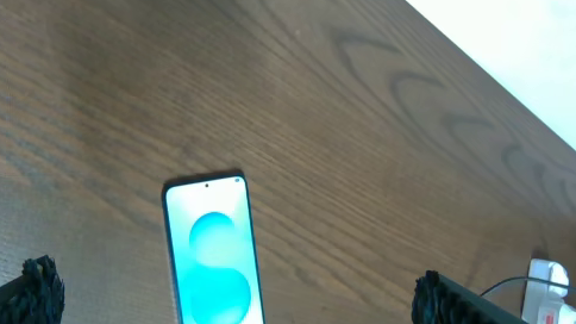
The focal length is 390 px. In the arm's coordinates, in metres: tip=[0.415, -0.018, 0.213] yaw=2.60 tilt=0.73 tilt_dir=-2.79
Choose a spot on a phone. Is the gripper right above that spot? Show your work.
Phone: at (206, 204)
Going straight down, the gripper lands at: (92, 226)
Gap right in the picture ≈ 0.088 m
Gap up in the picture ≈ 0.016 m
Picture right, in the arm's axes = (cos(yaw), sin(yaw)) = (cos(2.60), sin(2.60)) = (-0.857, 0.516)
Picture up, in the arm's axes = (-sin(yaw), cos(yaw)) = (-0.516, -0.857)
Move = gap right · picture right + gap up · picture up = 0.088 · (-0.857, 0.516) + 0.016 · (-0.516, -0.857) = (-0.084, 0.032) m
Target = tip + move = (0.415, -0.018) + (-0.084, 0.032) = (0.331, 0.014) m
Distance to move = √((-0.084)² + 0.032²) = 0.090 m
Lined up (within 0.02 m)? 0.090 ≥ 0.02, so no
